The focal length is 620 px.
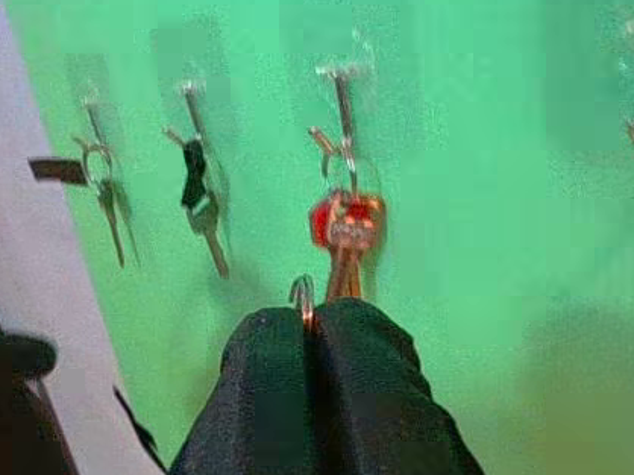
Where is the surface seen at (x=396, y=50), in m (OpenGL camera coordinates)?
(0.021, 0.051, -0.173)

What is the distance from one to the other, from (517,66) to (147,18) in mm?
167

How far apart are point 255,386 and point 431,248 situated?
0.12 metres

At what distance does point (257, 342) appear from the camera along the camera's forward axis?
0.271 ft

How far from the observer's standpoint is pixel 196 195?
0.25 metres

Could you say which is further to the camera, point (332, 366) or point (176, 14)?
point (176, 14)

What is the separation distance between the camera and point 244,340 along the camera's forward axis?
8.4 centimetres

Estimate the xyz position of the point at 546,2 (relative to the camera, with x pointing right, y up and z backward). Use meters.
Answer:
(0.049, 0.051, -0.141)

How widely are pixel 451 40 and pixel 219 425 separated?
12.4cm

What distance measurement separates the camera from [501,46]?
0.15 meters

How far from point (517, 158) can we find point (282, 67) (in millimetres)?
87

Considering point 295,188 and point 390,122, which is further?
point 295,188

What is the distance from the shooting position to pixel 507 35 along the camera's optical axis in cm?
14.9

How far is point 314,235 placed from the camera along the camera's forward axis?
0.20m

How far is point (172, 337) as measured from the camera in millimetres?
346

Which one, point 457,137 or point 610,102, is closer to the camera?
point 610,102

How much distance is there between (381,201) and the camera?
0.638ft

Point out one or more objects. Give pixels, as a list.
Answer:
- key ring (301, 295)
